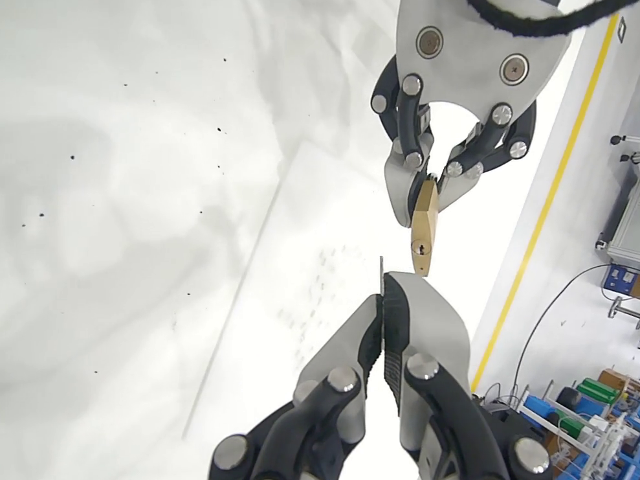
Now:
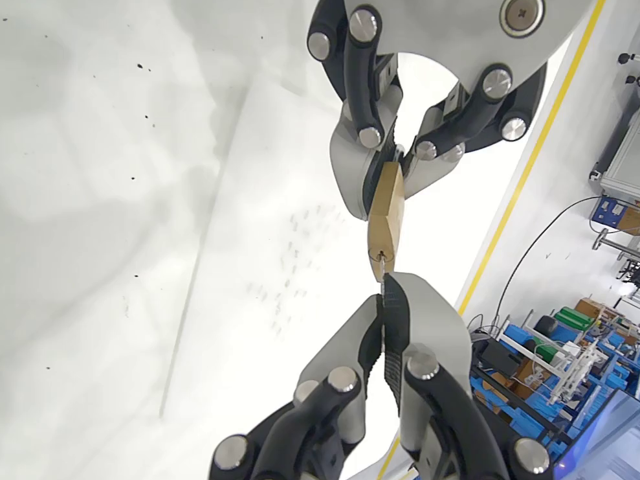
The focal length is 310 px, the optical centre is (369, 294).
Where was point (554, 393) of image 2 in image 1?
[584, 473]
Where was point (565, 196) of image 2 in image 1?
[573, 264]
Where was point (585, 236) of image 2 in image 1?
[599, 303]
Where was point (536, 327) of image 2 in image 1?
[558, 399]
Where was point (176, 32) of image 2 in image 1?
[247, 108]
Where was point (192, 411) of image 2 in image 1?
[213, 434]
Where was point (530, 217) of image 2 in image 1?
[540, 285]
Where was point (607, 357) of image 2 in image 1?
[638, 433]
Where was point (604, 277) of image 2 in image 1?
[625, 347]
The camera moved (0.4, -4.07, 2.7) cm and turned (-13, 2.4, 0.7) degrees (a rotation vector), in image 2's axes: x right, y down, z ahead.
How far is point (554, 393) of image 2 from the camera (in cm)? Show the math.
Same point in image 1: (584, 473)
Lens distortion: too large to triangulate
Estimated depth ≈ 240.7 cm
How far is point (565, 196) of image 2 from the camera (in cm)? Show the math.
Same point in image 1: (573, 264)
Lens distortion: small
Without the rotation = (573, 264) rotated by (13, -2.4, -0.7) degrees = (564, 189)
Disparity in y = 189 − 196 = -7 px, too small to triangulate
Estimated depth ≈ 240.4 cm
